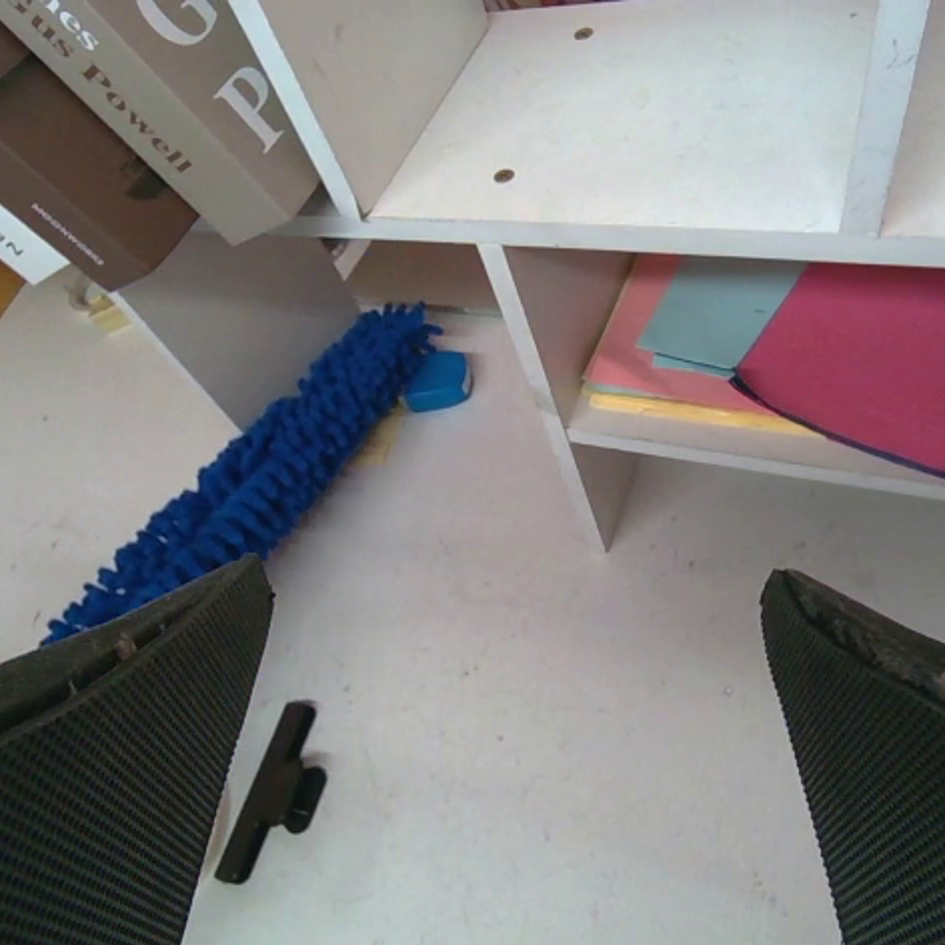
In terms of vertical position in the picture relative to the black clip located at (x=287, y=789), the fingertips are further up.
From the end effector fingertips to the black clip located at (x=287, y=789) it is 35.0 centimeters.
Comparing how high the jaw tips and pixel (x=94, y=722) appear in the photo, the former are higher.
